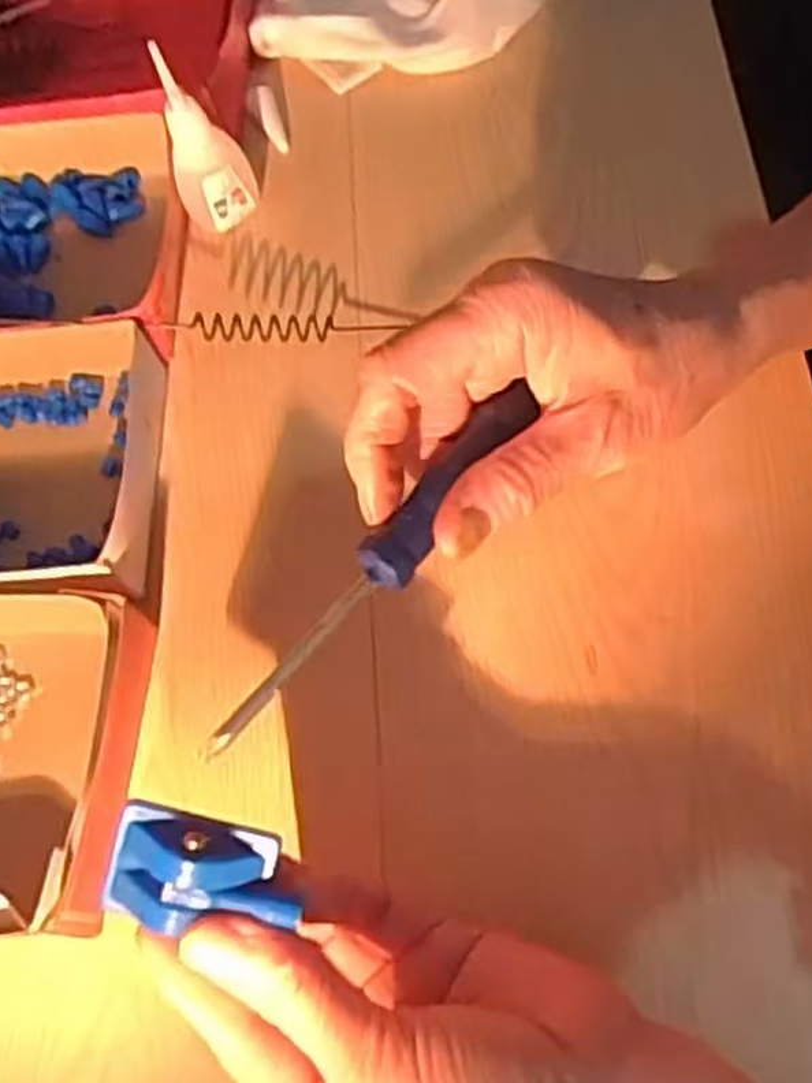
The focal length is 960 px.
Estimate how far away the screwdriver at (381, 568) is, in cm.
28.8
